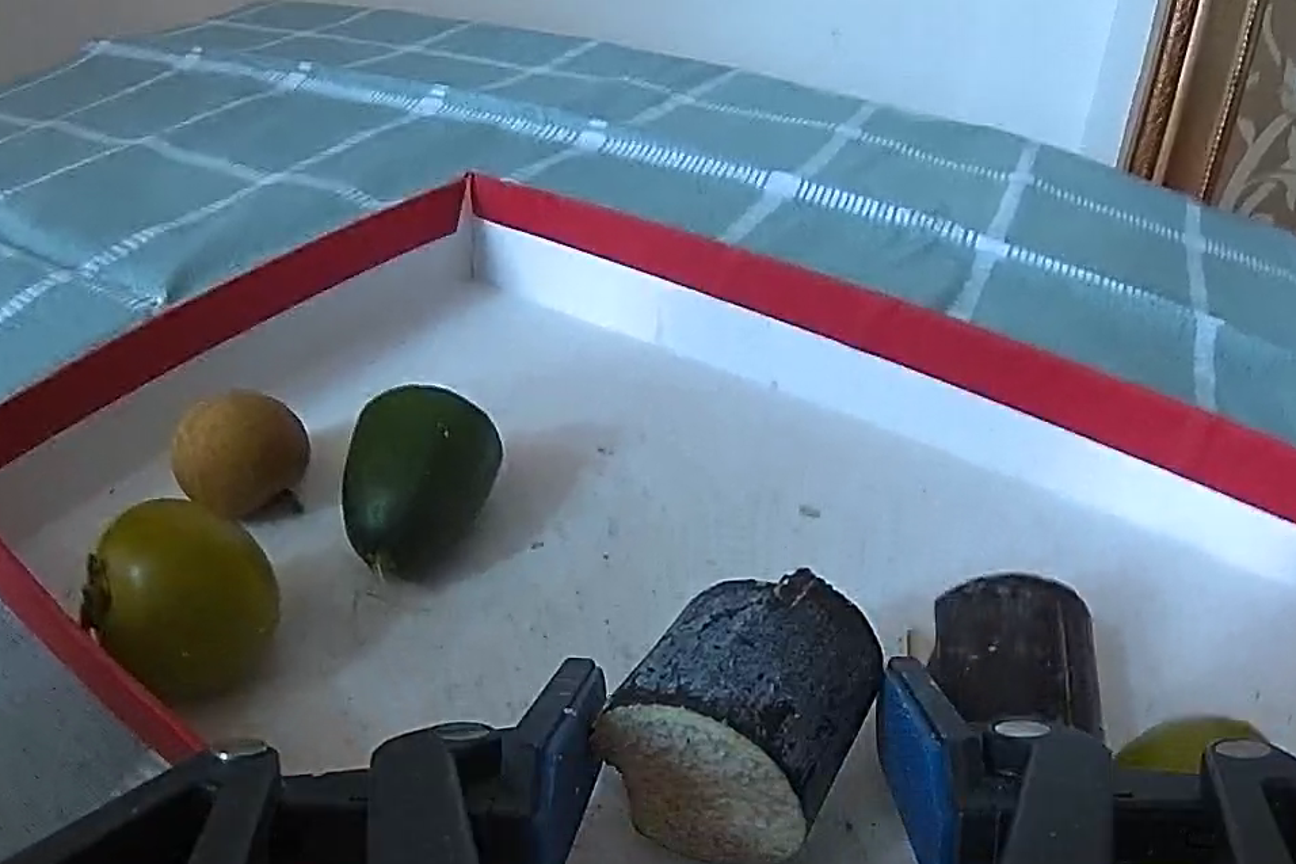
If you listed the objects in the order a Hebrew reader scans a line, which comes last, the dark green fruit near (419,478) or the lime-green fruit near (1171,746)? The dark green fruit.
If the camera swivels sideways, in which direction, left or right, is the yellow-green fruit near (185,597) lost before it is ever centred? Right.
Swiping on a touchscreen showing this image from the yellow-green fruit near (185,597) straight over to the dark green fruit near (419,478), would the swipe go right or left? Right.
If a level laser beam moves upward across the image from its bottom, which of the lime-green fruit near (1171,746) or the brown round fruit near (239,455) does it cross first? The lime-green fruit.
